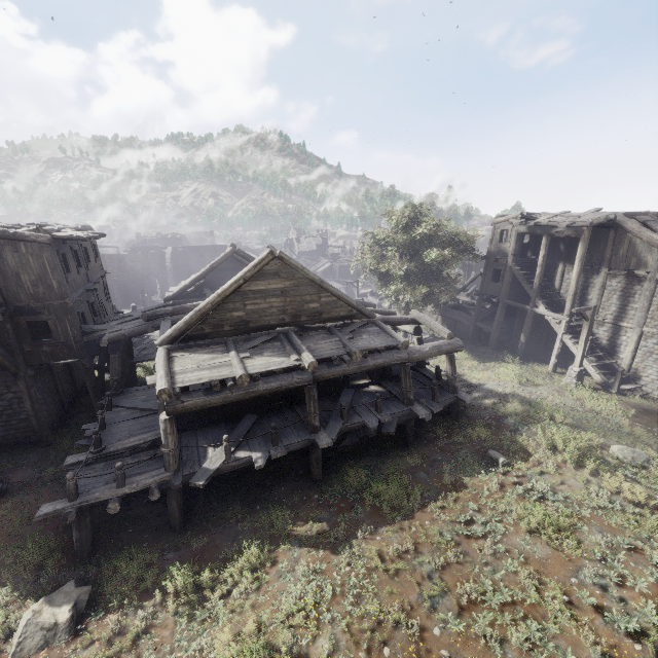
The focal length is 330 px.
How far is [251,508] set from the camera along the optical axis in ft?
35.9

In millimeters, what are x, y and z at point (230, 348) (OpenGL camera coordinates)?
(-3427, -664, -11484)

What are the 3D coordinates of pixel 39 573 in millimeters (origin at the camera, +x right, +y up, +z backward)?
(-7697, -6494, -8750)

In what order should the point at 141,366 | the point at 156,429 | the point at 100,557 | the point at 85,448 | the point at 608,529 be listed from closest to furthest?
the point at 608,529 < the point at 100,557 < the point at 156,429 < the point at 85,448 < the point at 141,366

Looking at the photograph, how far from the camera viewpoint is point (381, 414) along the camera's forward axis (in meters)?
12.7

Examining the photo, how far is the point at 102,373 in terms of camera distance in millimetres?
17156

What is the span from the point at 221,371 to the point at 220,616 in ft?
19.9

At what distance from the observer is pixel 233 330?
40.3ft

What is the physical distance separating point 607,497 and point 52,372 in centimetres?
2323

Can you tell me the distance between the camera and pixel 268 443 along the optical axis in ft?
36.4

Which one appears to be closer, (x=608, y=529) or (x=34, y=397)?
(x=608, y=529)

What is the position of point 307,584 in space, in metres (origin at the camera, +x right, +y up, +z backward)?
(-0.51, -6.24, -8.03)

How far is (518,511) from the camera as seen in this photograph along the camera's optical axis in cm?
914

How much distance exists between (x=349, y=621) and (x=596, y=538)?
20.5 feet

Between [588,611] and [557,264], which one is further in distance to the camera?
[557,264]

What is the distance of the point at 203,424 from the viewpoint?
12031 mm

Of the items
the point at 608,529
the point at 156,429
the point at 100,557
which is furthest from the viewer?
the point at 156,429

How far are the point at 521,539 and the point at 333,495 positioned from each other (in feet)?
17.8

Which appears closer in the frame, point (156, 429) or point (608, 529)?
point (608, 529)

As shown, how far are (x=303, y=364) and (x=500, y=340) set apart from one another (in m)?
20.1

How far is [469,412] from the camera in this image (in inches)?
584

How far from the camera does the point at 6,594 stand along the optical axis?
8.15 metres

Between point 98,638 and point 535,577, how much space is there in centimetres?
988
